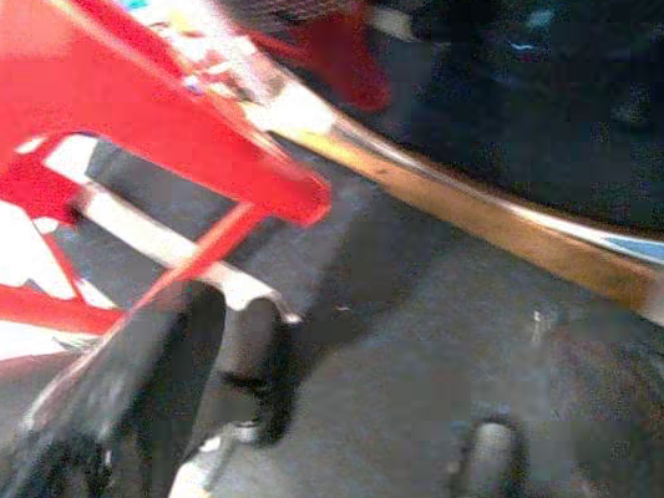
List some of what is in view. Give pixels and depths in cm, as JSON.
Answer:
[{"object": "red stool", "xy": [138, 117], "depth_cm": 37.5}]

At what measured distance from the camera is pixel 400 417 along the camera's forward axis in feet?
2.080

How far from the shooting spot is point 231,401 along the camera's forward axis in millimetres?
543

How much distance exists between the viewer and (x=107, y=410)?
0.198 feet

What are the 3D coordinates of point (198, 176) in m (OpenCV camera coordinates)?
(-0.124, -0.068, 0.460)

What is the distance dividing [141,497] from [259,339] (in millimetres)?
598

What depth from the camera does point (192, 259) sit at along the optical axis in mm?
585

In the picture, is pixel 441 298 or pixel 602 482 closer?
pixel 602 482

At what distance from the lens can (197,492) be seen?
69.6 centimetres

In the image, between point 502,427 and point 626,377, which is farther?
point 502,427

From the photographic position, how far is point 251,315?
26.67 inches

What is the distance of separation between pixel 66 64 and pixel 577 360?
346 mm

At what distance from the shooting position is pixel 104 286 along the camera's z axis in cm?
78.5

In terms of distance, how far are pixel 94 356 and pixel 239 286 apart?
0.659 metres

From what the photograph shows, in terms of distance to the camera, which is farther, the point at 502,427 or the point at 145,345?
the point at 502,427

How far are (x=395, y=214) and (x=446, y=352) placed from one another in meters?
0.191

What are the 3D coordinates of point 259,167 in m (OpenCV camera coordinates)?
(-0.076, -0.086, 0.523)

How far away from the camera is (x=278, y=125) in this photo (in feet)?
2.643
